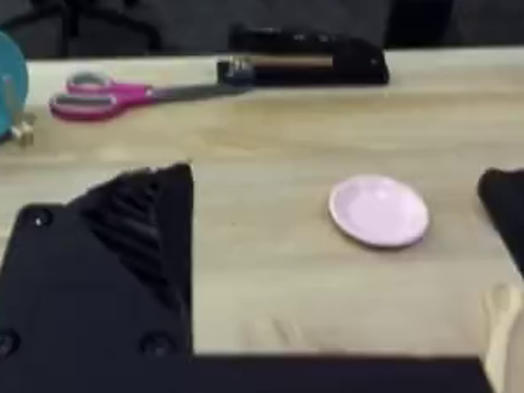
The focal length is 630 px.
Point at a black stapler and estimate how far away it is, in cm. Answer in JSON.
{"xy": [288, 56], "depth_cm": 66.4}
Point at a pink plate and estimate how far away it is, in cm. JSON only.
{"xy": [376, 207], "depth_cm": 52.8}
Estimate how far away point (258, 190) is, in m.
0.55
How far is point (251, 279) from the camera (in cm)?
47.7
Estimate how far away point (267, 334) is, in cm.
44.0
